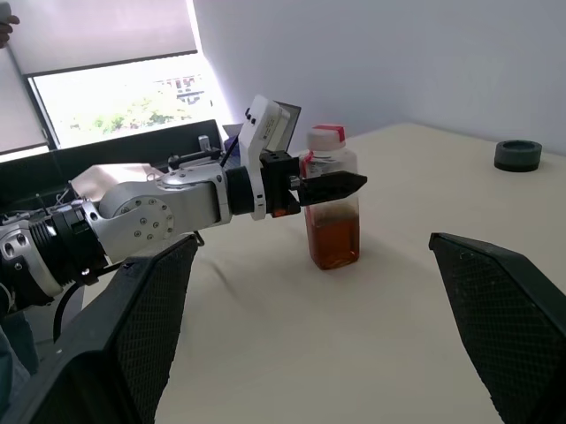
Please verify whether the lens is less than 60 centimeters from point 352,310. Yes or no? yes
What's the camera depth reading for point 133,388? 6.2 centimeters
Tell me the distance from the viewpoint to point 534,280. 6.8 centimeters
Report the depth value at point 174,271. 8.4 centimeters
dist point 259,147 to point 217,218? 8.2 centimeters
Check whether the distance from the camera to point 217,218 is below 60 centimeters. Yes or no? yes
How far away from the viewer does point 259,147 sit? 33.1 centimeters
